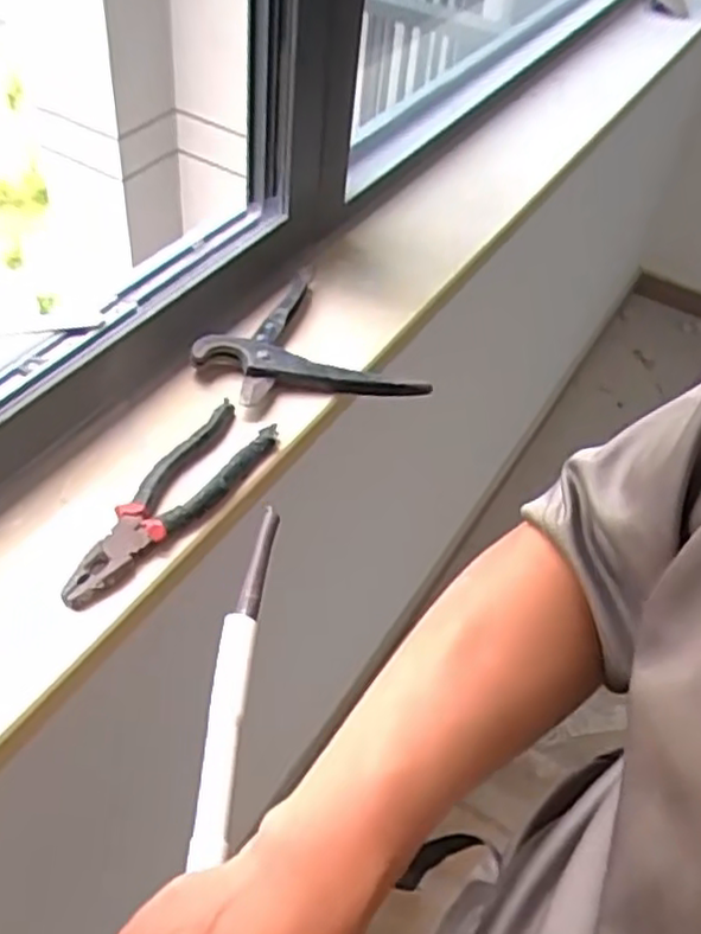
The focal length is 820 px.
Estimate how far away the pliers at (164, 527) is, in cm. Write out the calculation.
Edges: (76, 609), (271, 424)
Actual size across the line of sight ≈ 18.5 cm
Apparent size = √((271 - 76)² + (609 - 424)²) = 269 px
Distance = focal length · actual size / apparent size = 820 · 18.5 / 269 = 56.4 cm
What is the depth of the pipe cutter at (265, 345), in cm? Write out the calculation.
Edges: (191, 350), (432, 389)
Actual size across the line of sight ≈ 20.1 cm
Apparent size = √((432 - 191)² + (389 - 350)²) = 244 px
Distance = focal length · actual size / apparent size = 820 · 20.1 / 244 = 67.5 cm
